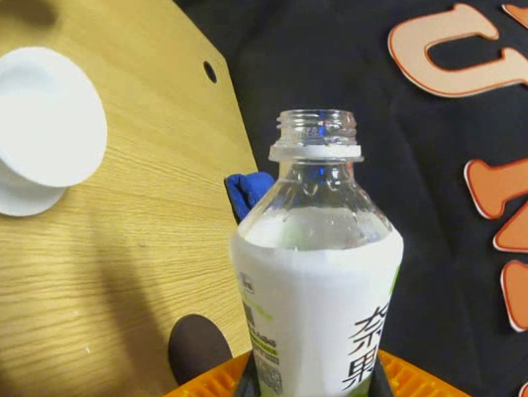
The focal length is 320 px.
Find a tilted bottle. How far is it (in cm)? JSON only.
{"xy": [316, 287], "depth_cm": 8.4}
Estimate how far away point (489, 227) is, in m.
0.474
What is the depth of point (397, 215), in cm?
51.7
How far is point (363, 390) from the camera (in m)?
0.111
